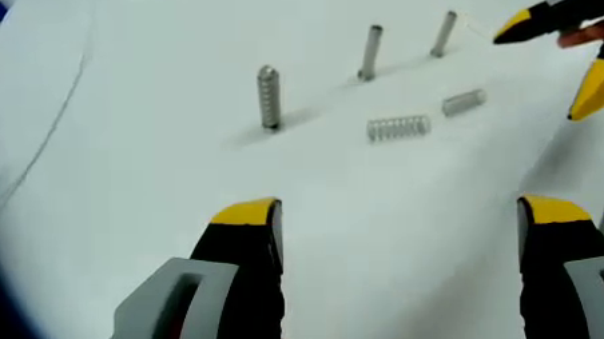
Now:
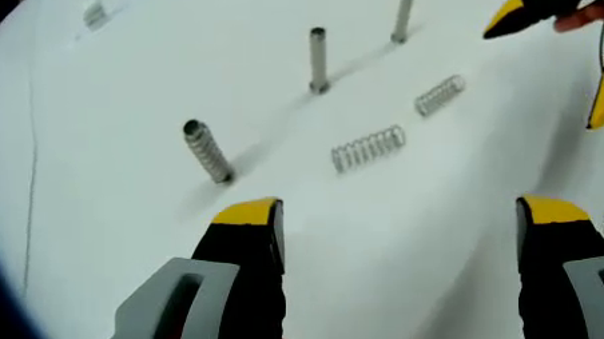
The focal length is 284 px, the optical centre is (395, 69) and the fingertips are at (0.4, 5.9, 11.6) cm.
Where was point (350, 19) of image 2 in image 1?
[399, 30]
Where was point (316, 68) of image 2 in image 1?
[367, 58]
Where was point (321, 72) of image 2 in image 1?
[370, 63]
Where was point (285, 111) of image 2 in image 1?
[334, 88]
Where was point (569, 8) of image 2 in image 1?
[572, 26]
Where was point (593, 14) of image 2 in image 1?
[593, 33]
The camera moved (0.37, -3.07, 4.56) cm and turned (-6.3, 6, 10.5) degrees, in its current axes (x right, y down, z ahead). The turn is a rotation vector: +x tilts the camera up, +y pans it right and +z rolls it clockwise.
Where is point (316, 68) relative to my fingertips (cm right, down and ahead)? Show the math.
Match in image 1: (367, 58)
Lens distortion: small
Without the rotation = (367, 58) rotated by (6.3, -6, -10.5) degrees = (332, 34)
Shift in y = 34 - 68 = -34 px
Pixels from centre = 34 - 69 = -35 px
Depth = (focal length * move down - pixels from centre * move ahead) / shift = (284 * (-3.07) - (-35) * 4.56) / (-34) = (-871.88 - (-159.6)) / (-34) = -712.28 / (-34) = 20.9 cm
Right of the camera ~ -6.0 cm
Down from the camera ~ -0.1 cm
Offset = (right, down, depth) - fingertips = (-6.0, -0.1, 20.9) - (0.4, 5.9, 11.6) = (-6.4, -6.0, 9.3) cm
Is that point where the fingertips would close? no
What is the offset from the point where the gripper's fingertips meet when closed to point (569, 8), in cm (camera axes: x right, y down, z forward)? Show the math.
Match in image 1: (572, 26)
Lens distortion: too large to triangulate
Depth by eye ~ 21.2 cm
Right of the camera ~ 15.4 cm
Down from the camera ~ -5.4 cm
Offset = (right, down, depth) - fingertips = (15.4, -5.4, 21.2) - (0.4, 5.9, 11.6) = (15.0, -11.3, 9.6) cm
Is that point where the fingertips would close? no
